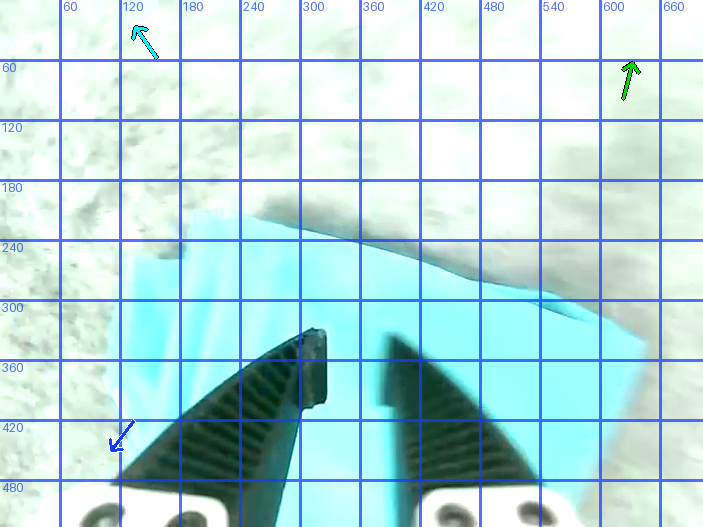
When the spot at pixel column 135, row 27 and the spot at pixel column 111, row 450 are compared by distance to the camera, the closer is the spot at pixel column 135, row 27.
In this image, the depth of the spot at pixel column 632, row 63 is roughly 0.174 m.
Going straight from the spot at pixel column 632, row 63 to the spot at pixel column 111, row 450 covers 0.234 m.
